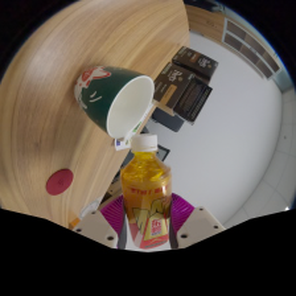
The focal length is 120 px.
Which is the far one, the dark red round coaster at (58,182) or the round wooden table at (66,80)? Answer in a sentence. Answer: The dark red round coaster is further away.
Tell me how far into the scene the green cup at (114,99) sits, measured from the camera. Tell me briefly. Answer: About 0.100 metres.
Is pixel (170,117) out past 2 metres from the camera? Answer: No.
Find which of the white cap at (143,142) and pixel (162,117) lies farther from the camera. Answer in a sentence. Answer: Pixel (162,117) sits farther back.
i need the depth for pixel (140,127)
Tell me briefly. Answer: Looks like 0.472 metres.
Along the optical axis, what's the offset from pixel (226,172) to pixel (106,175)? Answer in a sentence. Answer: My estimate is -0.853 metres.
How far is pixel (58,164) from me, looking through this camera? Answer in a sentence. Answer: That's 0.183 metres.
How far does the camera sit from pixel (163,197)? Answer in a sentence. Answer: That's 0.102 metres.
